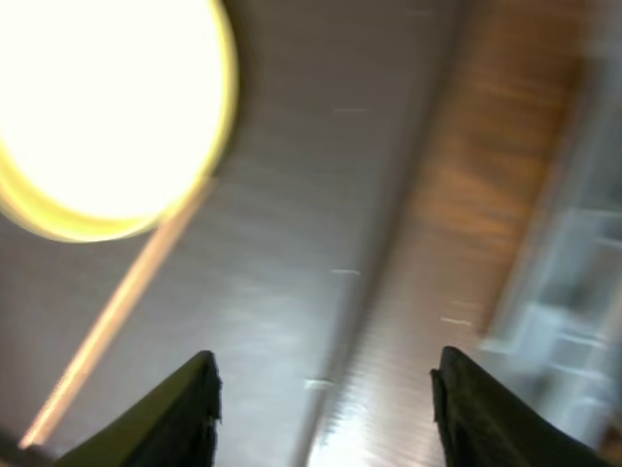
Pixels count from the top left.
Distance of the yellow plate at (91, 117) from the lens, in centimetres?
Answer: About 27.8 centimetres from the camera.
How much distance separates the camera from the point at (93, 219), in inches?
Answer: Roughly 11.1 inches from the viewpoint.
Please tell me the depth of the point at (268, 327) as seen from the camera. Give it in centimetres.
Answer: 26.1 centimetres.
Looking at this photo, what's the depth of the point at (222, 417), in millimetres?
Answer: It's 274 millimetres away.
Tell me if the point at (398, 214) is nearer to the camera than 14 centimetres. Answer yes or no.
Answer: No.
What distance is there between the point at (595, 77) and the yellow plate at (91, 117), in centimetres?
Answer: It comes to 29.6 centimetres.
